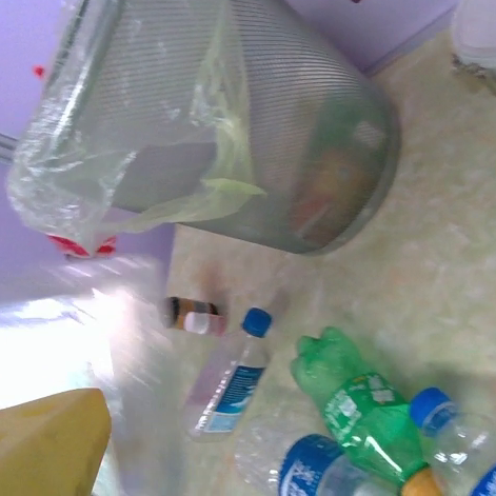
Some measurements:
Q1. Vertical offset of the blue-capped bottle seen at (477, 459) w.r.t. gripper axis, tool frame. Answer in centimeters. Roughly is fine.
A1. A correction of 14 centimeters down.

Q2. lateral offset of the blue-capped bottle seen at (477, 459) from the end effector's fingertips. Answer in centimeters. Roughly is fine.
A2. About 10 centimeters right, I think.

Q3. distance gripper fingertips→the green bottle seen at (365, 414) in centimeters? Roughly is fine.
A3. Approximately 22 centimeters.

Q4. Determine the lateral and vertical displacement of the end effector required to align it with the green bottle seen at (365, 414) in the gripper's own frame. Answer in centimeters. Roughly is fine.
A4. Move 4 centimeters right and 16 centimeters down.

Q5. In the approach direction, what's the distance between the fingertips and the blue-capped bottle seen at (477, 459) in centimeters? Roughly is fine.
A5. Roughly 9 centimeters.

